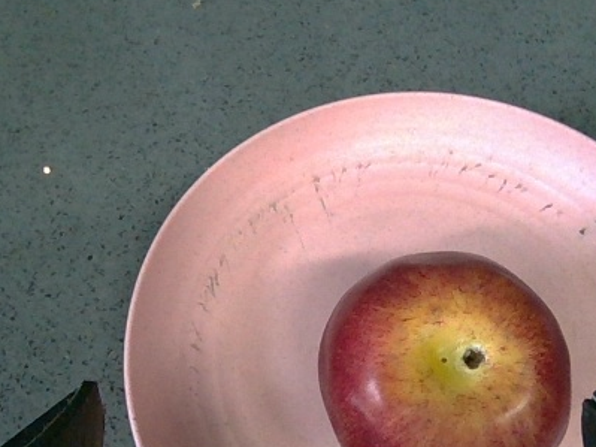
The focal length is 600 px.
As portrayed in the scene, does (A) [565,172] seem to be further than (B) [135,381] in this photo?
Yes

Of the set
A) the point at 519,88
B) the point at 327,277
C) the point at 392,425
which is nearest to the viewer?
the point at 392,425

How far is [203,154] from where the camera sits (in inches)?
11.97

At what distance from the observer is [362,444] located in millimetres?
170

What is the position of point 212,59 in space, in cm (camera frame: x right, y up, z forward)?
(-4.8, 9.2, 34.6)

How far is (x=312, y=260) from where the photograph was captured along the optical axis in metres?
0.260

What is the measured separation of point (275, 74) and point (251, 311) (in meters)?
0.147

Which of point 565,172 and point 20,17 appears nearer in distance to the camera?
point 565,172

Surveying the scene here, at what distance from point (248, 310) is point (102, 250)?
79mm

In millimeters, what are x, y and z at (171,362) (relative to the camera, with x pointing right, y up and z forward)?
(-49, -54, 226)

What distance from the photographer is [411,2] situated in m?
0.364

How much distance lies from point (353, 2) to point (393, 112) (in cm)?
12.0

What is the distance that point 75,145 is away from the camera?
315 mm

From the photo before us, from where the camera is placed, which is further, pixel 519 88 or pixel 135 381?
pixel 519 88

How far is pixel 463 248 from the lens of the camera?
0.850ft

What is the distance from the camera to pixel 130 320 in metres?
0.219

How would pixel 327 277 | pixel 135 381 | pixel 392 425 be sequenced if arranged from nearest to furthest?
pixel 392 425
pixel 135 381
pixel 327 277

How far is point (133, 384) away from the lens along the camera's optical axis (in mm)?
207

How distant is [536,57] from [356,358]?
0.234 meters

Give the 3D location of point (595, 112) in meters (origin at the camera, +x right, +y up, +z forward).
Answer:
(0.148, 0.055, 0.307)

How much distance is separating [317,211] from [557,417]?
0.466ft

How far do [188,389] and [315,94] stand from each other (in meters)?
0.173

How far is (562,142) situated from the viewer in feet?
0.854
